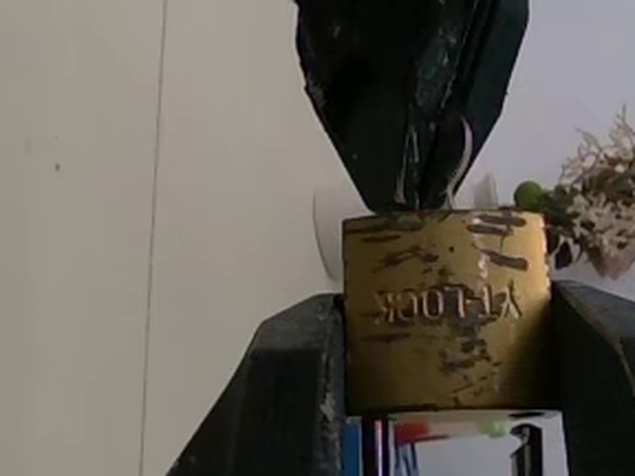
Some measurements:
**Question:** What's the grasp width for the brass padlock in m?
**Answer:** The real-world width of the brass padlock is close to 0.023 metres.

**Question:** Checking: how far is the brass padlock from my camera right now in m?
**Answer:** The depth at the brass padlock is 0.096 metres.

